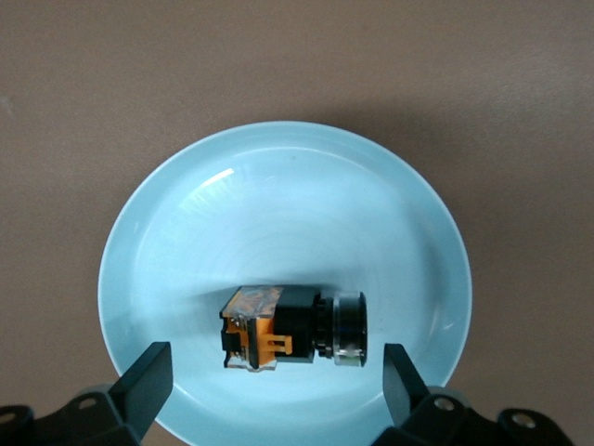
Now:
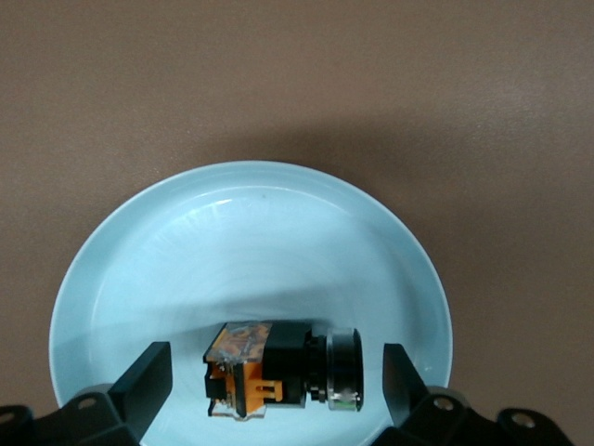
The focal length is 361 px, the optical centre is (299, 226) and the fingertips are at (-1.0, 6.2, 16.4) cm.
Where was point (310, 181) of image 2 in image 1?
[340, 144]
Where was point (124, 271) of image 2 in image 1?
[163, 228]
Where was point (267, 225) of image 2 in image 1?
[296, 186]
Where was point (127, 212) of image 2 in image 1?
[164, 172]
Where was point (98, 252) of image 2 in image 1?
[140, 209]
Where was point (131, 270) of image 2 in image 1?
[169, 226]
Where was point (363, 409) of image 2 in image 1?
[366, 365]
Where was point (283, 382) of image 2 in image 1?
[293, 338]
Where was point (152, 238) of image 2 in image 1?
[189, 197]
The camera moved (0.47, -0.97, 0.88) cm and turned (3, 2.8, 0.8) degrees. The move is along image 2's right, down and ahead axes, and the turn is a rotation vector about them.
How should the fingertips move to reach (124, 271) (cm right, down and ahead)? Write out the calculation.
In image 1: (163, 228)
Lens distortion: small
With the camera's turn undone = (163, 228) rotated by (-3, -2.8, -0.8) degrees = (142, 249)
Parallax in y = 249 - 271 = -22 px
Pixels from centre = 249 - 226 = 23 px
Depth = (focal length × move down - pixels from centre × move ahead) / parallax = (361 × (-0.97) - 23 × 0.88) / (-22) = (-350.17 - 20.24) / (-22) = -370.41 / (-22) = 16.8 cm
Right of the camera = (x - centre x) × depth / focal length = (124 - 299) × 16.8 / 361 = -8.1 cm
Down from the camera = (y - centre y) × depth / focal length = (271 - 226) × 16.8 / 361 = 2.1 cm
From the fingertips = (right, down, depth) - fingertips = (-8.1, 2.1, 16.8) - (-1.0, 6.2, 16.4) = (-7.1, -4.1, 0.4) cm
Would the fingertips close on that exact spot? no
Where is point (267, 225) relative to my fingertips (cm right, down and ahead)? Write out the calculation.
In image 1: (296, 186)
Lens distortion: small
With the camera's turn undone = (296, 186) rotated by (-3, -2.8, -0.8) degrees = (278, 205)
Parallax in y = 205 - 225 = -20 px
Pixels from centre = 205 - 226 = -21 px
Depth = (focal length × move down - pixels from centre × move ahead) / parallax = (361 × (-0.97) - (-21) × 0.88) / (-20) = (-350.17 - (-18.48)) / (-20) = -331.69 / (-20) = 16.6 cm
Right of the camera = (x - centre x) × depth / focal length = (267 - 299) × 16.6 / 361 = -1.5 cm
Down from the camera = (y - centre y) × depth / focal length = (225 - 226) × 16.6 / 361 = 0.0 cm
From the fingertips = (right, down, depth) - fingertips = (-1.5, 0.0, 16.6) - (-1.0, 6.2, 16.4) = (-0.5, -6.2, 0.2) cm
Would the fingertips close on that exact spot? no
